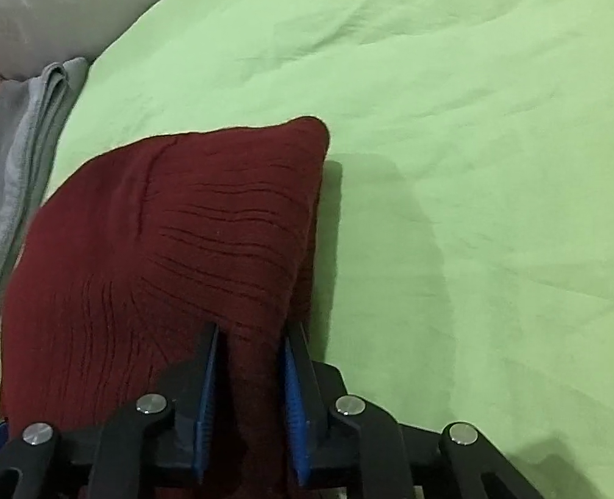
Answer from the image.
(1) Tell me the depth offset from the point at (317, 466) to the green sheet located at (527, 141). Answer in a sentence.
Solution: Along the optical axis, the green sheet located at (527, 141) is offset behind the point at (317, 466) by 2.5 inches.
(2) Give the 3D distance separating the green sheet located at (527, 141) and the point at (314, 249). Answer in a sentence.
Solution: From the green sheet located at (527, 141) to the point at (314, 249) it is 4.1 inches.
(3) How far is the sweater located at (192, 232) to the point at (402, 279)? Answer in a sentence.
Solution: Going straight from the sweater located at (192, 232) to the point at (402, 279) covers 3.4 inches.
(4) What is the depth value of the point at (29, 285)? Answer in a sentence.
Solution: From the viewpoint of this photo, the point at (29, 285) is 6.7 inches away.
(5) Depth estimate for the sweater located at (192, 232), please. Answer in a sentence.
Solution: Seen from the camera, the sweater located at (192, 232) lies at a depth of 5.7 inches.
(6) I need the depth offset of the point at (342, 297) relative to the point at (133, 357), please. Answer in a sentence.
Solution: With the point at (133, 357) set to zero depth, the point at (342, 297) sits at 1.0 inches.
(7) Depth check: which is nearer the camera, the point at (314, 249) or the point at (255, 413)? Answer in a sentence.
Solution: For the point at (314, 249) versus the point at (255, 413), closer to the camera is the point at (255, 413).
